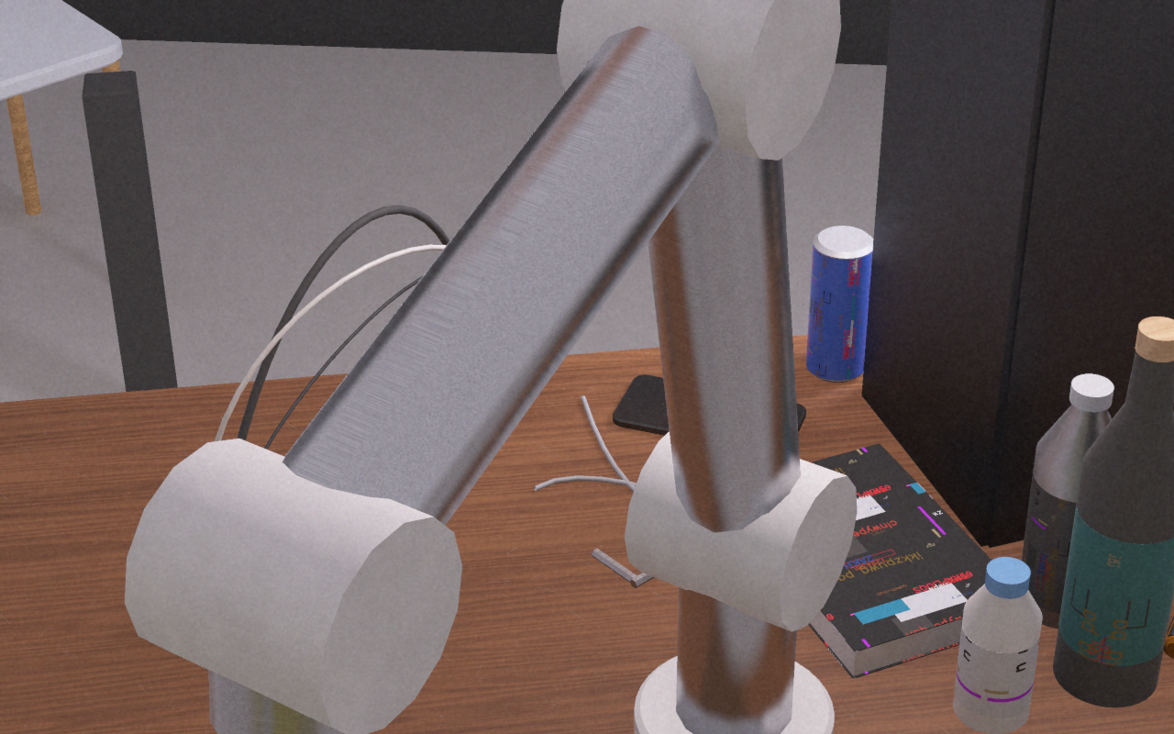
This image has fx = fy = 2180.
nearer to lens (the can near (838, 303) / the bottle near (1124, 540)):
the bottle
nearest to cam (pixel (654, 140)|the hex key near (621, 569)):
pixel (654, 140)
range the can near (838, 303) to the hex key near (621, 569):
34 centimetres
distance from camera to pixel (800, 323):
353 centimetres
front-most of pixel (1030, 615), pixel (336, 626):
pixel (336, 626)
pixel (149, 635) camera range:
102 centimetres
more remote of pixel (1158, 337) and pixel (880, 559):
pixel (880, 559)
